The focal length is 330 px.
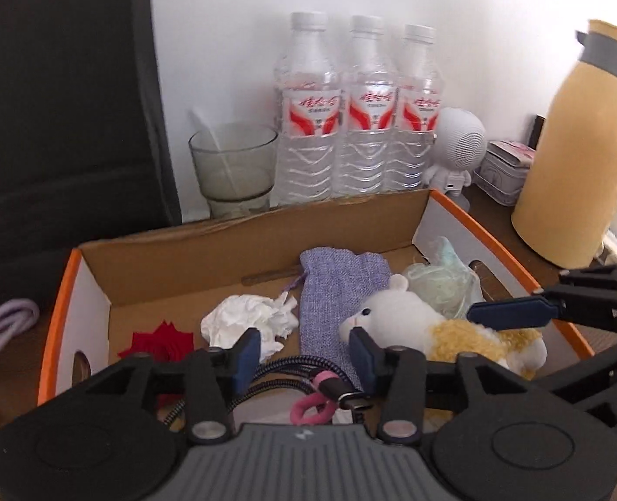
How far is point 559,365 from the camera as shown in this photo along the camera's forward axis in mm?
170

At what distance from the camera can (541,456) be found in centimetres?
4.1

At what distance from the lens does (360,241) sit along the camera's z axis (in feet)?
1.005

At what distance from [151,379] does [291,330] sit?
0.536 feet

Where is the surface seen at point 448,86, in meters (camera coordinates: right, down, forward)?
(0.185, -0.217, 0.364)

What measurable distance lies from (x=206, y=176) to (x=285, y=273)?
114 millimetres

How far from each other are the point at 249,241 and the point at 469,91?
36.5cm

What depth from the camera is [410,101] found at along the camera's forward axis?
30.9 cm

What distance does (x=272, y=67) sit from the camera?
0.295 meters

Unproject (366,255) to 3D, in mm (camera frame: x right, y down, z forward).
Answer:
(53, 5, 294)

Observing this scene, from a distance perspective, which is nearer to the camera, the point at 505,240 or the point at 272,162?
the point at 272,162

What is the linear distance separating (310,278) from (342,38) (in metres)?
0.243

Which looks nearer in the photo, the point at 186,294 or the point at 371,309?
the point at 371,309

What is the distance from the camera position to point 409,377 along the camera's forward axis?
81mm

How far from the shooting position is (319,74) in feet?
0.880

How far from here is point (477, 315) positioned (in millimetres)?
177

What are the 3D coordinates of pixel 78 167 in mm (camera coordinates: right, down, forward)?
(-166, -60, 188)

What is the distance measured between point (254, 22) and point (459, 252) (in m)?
0.293

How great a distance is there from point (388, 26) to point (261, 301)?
317mm

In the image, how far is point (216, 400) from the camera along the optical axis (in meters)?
0.069

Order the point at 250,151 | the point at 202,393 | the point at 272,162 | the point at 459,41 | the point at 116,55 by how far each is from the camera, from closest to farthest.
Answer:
1. the point at 202,393
2. the point at 116,55
3. the point at 250,151
4. the point at 272,162
5. the point at 459,41

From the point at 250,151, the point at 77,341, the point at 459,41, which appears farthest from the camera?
the point at 459,41
